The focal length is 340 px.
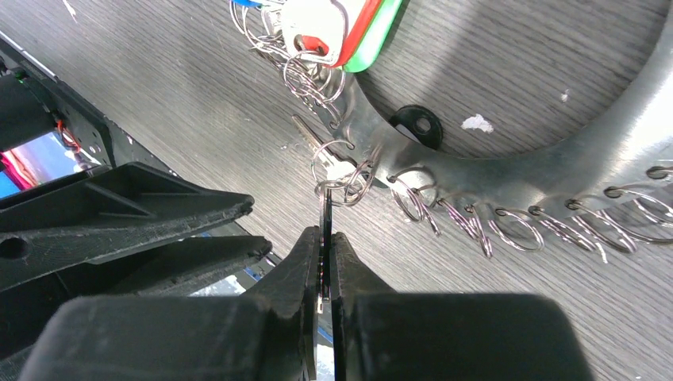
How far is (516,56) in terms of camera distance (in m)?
0.102

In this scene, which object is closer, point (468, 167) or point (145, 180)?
point (468, 167)

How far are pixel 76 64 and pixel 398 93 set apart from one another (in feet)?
0.953

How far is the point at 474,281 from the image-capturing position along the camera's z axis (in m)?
0.168

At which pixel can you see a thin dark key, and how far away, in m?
(325, 213), 0.129 m

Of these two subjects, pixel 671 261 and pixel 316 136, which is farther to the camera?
pixel 316 136

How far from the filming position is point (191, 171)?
277 millimetres

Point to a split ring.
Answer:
(341, 191)

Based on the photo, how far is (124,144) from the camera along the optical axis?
1.065ft

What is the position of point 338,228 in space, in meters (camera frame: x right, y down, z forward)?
(0.004, 0.020, 0.207)

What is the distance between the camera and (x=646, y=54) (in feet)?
0.281

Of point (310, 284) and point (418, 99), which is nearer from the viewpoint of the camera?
point (310, 284)

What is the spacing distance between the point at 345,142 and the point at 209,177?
148 mm

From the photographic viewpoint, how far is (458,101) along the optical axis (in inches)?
4.73

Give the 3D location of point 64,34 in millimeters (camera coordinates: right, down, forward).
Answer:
(-207, -124, 262)

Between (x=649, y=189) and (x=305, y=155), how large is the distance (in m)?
0.138

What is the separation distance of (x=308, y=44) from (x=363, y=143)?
0.159 ft

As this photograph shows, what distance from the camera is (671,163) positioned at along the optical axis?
0.095 m

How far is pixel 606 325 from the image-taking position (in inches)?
5.48
